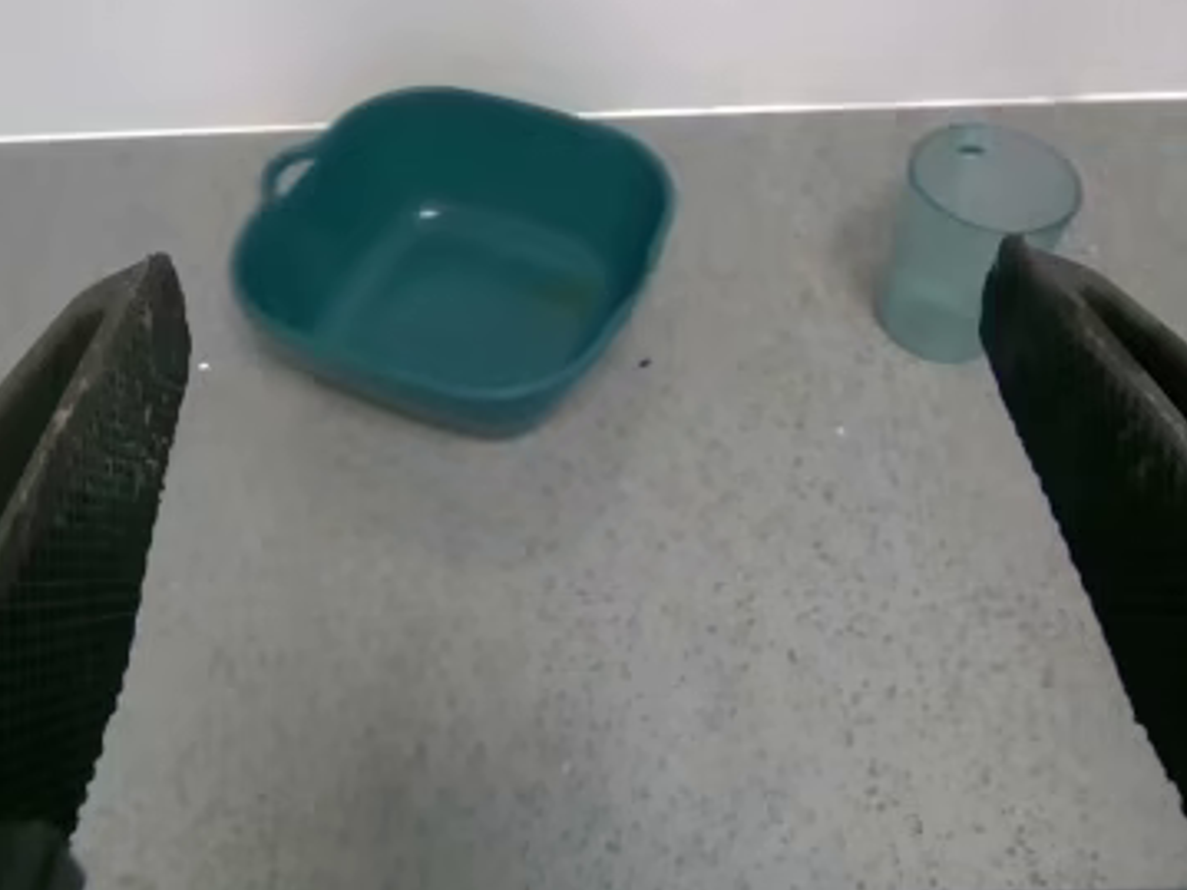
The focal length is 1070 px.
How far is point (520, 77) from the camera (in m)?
0.737
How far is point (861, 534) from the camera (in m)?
0.533
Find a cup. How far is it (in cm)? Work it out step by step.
Location: (993, 186)
Edge pixels: (896, 339), (1023, 134)
Size in the image = √((1023 - 896)² + (339 - 134)²) = 241 px
Real size ≈ 12.8 cm
Depth = focal length · real size / size in the image = 1070 · 12.8 / 241 = 56.8 cm
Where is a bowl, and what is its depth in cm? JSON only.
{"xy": [441, 263], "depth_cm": 66.2}
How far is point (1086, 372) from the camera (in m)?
0.100
